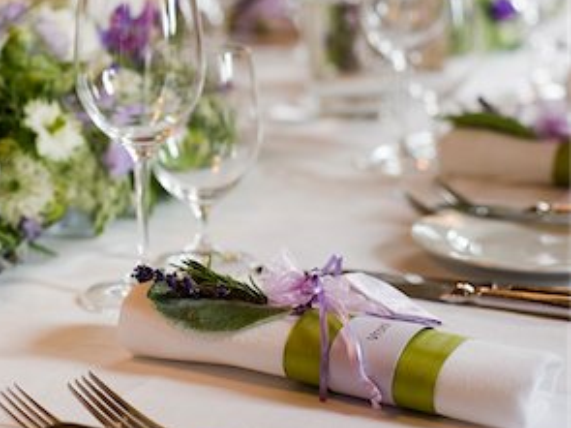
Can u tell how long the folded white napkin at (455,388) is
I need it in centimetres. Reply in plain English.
Estimated 20.9 cm.

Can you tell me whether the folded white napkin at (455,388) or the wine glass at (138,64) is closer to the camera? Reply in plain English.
The closer one is the folded white napkin.

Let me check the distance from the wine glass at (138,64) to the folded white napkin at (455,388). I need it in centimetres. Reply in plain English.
About 29.7 cm apart.

